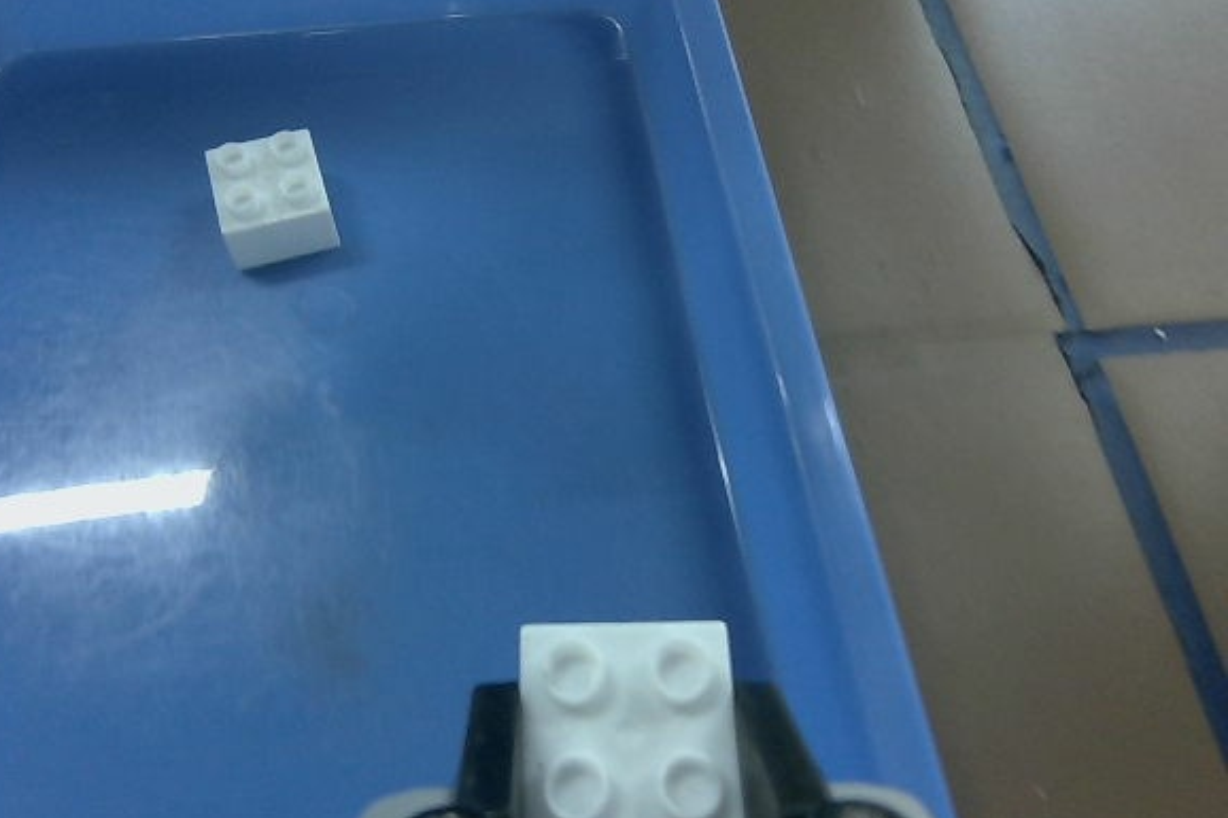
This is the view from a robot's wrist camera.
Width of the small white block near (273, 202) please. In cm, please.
3.1 cm.
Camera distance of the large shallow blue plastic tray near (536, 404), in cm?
28.3 cm.
